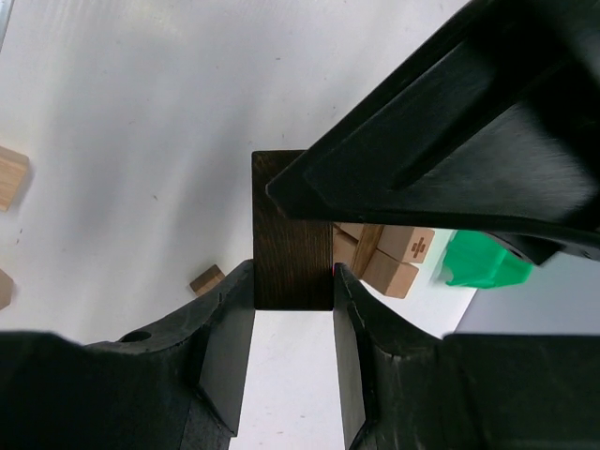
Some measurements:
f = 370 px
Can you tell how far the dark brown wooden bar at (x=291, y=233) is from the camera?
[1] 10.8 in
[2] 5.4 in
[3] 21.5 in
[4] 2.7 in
[2]
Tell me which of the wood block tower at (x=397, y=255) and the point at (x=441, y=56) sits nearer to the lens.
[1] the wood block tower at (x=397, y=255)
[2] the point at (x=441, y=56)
[2]
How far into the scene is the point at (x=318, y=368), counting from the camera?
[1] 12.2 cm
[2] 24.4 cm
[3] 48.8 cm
[3]
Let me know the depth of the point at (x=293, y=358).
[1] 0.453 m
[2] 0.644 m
[1]
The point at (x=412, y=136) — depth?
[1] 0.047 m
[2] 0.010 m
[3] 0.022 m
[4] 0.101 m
[4]
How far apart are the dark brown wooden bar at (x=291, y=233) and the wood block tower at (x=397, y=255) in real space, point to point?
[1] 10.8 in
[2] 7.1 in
[2]
